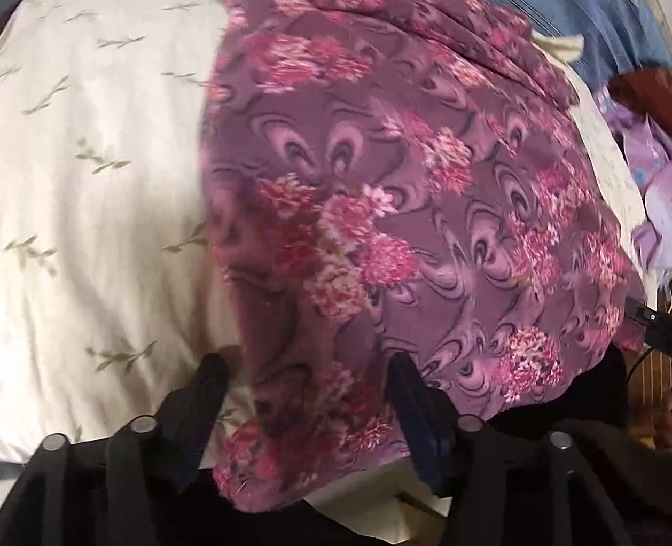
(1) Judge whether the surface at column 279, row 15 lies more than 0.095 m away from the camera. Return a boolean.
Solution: True
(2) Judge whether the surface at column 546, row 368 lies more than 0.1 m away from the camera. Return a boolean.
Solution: True
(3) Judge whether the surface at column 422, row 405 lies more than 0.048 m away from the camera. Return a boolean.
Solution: True
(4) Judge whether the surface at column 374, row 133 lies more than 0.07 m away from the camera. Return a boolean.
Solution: True
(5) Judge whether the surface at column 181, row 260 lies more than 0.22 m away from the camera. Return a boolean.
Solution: False
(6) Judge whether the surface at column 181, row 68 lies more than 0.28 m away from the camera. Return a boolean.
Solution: False
